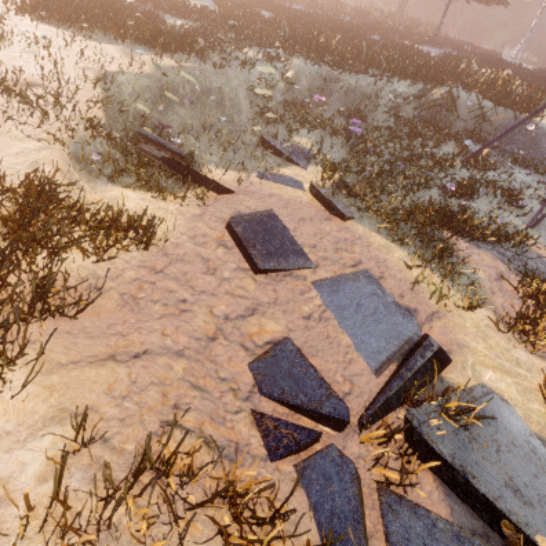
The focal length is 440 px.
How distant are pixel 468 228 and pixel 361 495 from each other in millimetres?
6370

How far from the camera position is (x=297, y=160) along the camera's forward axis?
10.1 meters

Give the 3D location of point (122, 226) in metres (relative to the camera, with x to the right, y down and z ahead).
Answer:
(-2.10, -0.67, 6.05)

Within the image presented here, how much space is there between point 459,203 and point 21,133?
30.0 feet

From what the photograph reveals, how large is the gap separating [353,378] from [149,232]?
11.6 feet

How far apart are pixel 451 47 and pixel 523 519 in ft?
120

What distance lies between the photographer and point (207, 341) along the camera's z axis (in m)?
5.24

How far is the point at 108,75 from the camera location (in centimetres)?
902

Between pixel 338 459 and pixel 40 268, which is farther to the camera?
pixel 40 268

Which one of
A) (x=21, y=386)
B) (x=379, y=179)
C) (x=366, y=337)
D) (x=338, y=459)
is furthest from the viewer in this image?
(x=379, y=179)

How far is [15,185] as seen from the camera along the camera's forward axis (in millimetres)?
6278

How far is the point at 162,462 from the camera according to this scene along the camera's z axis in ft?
12.1

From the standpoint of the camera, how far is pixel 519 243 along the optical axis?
9107mm

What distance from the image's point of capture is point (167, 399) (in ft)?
14.1

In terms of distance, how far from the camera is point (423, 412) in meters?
4.76

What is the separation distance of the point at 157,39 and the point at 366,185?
7.05 m

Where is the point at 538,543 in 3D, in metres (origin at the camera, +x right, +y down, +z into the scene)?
(2.23, 2.24, 4.11)

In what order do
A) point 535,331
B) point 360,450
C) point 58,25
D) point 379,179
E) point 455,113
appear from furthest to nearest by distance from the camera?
1. point 455,113
2. point 58,25
3. point 379,179
4. point 535,331
5. point 360,450

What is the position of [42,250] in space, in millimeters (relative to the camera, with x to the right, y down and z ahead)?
(-2908, -308, 5485)

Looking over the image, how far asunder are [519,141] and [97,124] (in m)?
14.2

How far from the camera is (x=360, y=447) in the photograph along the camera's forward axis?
4.69 m

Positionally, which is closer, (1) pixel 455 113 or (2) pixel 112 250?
(2) pixel 112 250

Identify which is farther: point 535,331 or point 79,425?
point 535,331
